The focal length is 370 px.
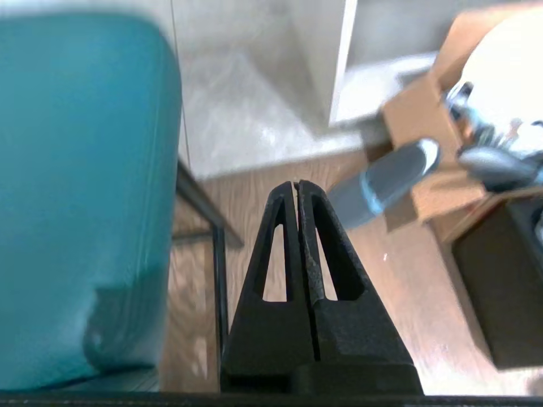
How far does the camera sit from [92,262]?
201 millimetres

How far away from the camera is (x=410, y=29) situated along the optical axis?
3.165 ft

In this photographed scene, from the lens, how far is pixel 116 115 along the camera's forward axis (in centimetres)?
24.5

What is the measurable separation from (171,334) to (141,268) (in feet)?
1.965

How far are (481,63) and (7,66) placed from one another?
0.717m

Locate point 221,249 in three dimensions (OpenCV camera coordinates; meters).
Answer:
(-0.088, 0.081, 0.645)

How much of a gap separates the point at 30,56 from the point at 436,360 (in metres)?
0.786

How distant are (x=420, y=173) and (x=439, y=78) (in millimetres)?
223

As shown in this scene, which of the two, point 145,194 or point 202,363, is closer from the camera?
point 145,194

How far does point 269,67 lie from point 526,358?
910 millimetres

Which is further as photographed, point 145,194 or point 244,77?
point 244,77

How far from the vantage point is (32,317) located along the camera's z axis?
18.5cm

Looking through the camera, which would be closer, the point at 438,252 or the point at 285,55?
the point at 438,252

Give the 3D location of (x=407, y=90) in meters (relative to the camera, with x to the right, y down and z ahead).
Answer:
(0.288, -0.239, 0.777)

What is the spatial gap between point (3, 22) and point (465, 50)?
2.409 feet

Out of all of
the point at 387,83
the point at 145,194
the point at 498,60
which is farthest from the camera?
the point at 387,83

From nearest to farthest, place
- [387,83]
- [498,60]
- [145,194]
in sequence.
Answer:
[145,194]
[498,60]
[387,83]

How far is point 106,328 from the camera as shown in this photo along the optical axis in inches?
7.47

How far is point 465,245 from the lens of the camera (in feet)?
2.426

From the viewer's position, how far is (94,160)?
0.228 metres

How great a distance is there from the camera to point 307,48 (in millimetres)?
907

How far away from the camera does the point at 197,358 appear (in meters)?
0.731

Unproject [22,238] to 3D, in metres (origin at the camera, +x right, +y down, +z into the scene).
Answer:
(-0.139, 0.020, 0.202)
